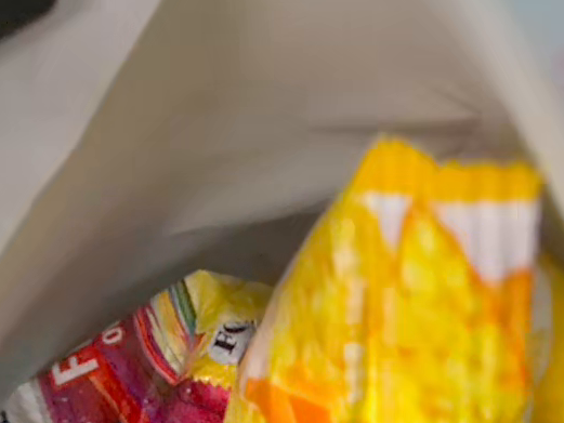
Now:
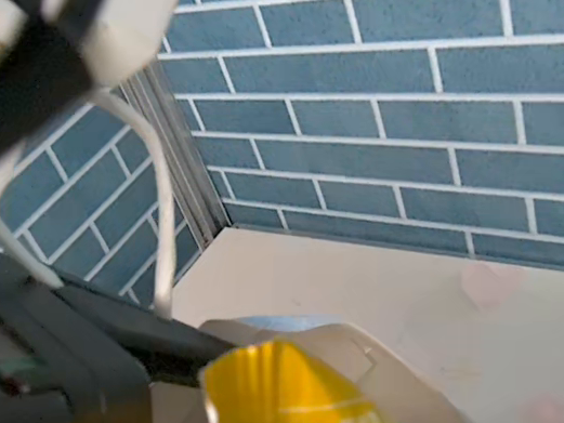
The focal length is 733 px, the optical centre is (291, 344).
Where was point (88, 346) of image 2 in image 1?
moved
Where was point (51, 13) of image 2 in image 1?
moved
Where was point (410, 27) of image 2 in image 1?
out of view
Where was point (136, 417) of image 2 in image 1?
moved
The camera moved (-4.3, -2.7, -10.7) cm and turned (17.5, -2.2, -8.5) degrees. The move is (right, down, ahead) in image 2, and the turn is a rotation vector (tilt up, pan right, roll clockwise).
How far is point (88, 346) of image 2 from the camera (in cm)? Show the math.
Match in image 1: it moved, so can't triangulate
Estimated depth ≈ 11.9 cm
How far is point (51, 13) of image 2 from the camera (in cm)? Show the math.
Match in image 1: it moved, so can't triangulate
Estimated depth ≈ 11.3 cm
